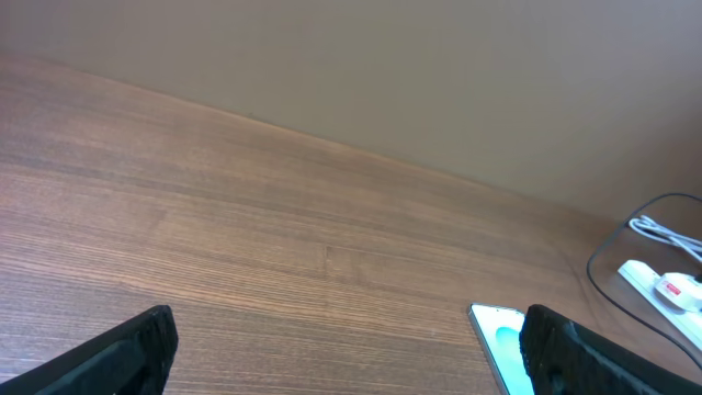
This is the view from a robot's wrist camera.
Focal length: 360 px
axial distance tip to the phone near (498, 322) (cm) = 20.2
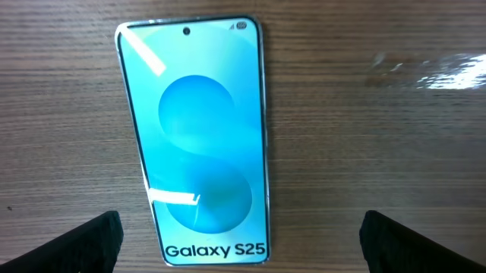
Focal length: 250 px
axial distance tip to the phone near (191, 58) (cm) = 5.5
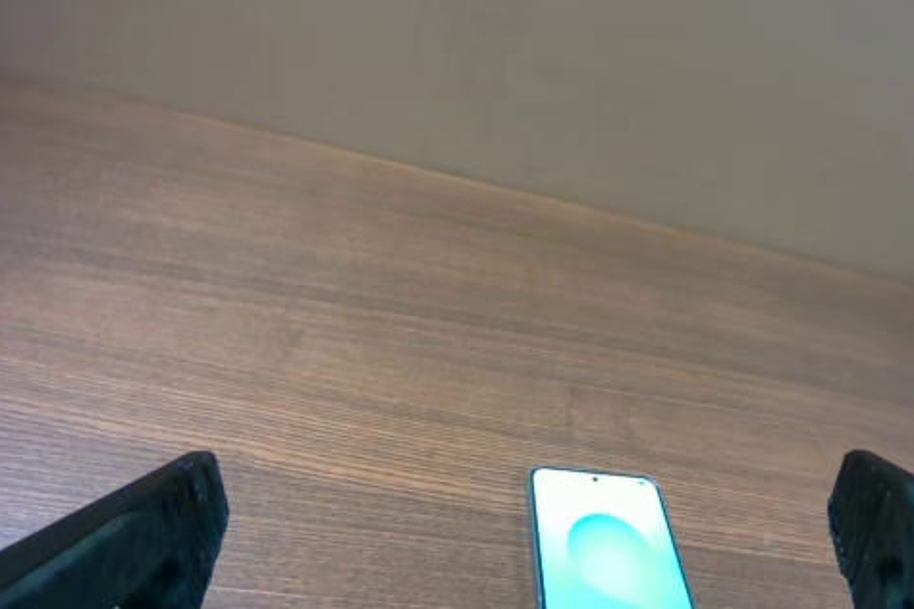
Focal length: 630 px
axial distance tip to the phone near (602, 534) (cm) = 13.6
